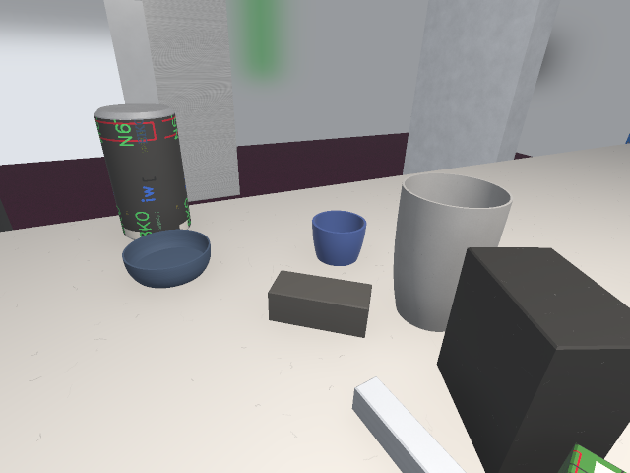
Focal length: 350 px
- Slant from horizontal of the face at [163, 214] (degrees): 90
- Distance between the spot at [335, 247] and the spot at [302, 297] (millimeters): 81
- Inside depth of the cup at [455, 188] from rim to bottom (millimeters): 94
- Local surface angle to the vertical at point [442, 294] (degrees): 7
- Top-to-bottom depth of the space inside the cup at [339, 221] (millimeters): 33
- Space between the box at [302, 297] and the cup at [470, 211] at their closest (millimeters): 17
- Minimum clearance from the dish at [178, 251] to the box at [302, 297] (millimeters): 71
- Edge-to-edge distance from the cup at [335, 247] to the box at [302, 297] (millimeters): 52
